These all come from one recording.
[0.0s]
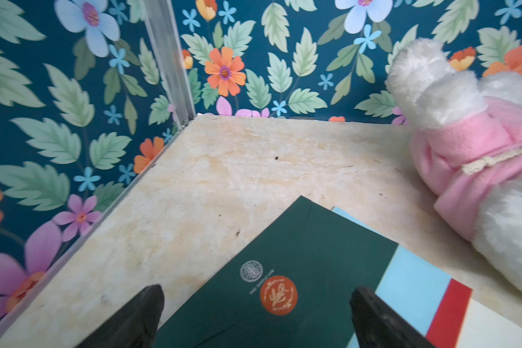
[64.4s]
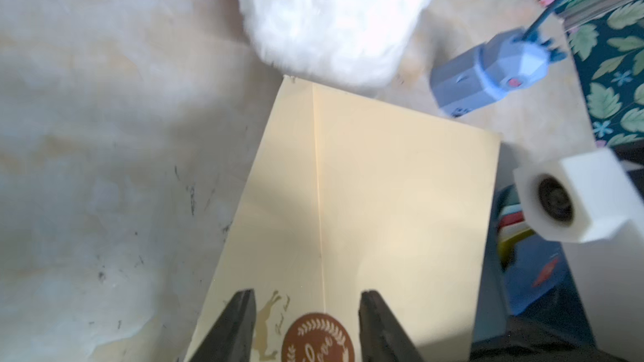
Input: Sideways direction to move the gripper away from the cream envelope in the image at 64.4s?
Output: left
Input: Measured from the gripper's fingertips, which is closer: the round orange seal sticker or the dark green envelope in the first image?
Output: the round orange seal sticker
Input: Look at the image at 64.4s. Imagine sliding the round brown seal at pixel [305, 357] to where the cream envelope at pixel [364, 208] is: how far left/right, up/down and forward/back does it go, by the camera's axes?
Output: right: 1.0 inches, up: 1.9 inches, forward: 0.8 inches
